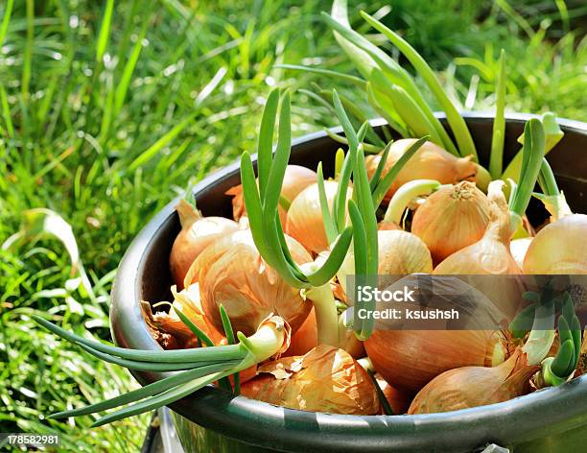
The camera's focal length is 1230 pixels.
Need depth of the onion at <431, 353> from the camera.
62.0 cm
